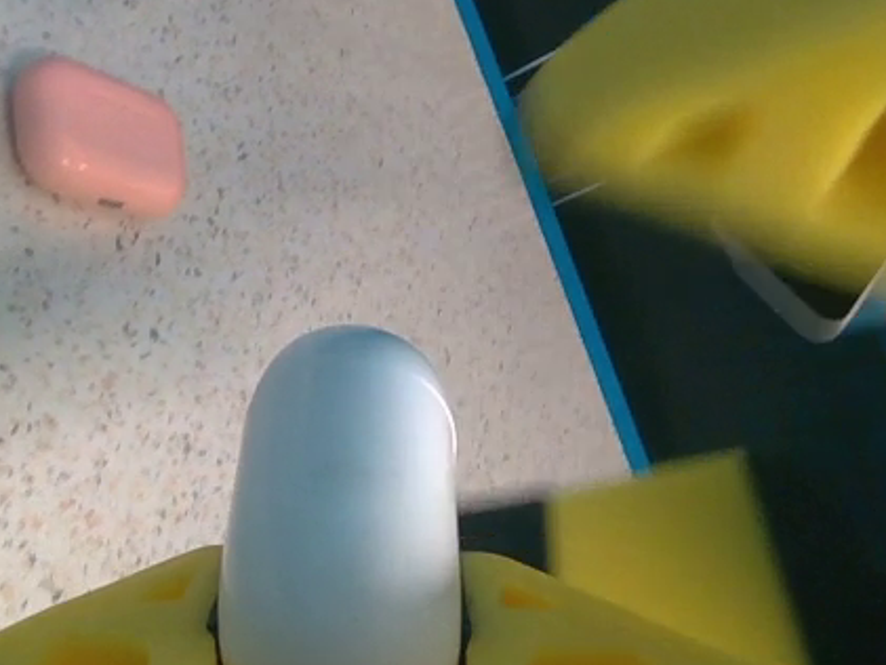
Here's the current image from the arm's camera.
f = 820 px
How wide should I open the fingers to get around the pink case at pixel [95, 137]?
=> About 5.7 centimetres.
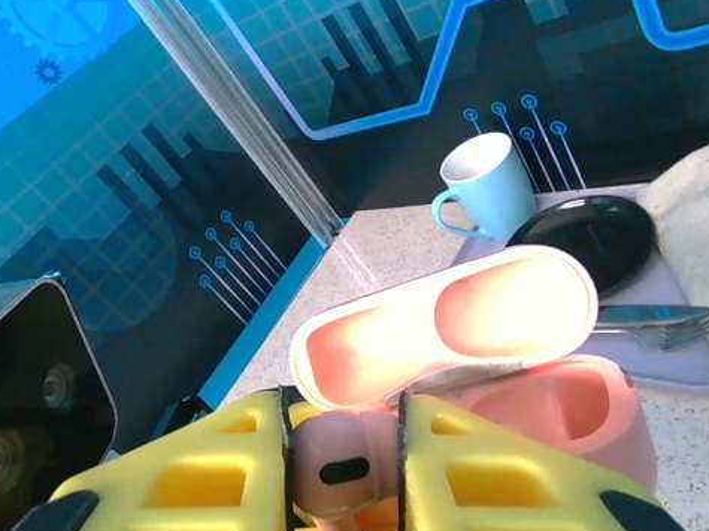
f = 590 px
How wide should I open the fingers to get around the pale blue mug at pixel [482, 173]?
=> About 9.9 centimetres.
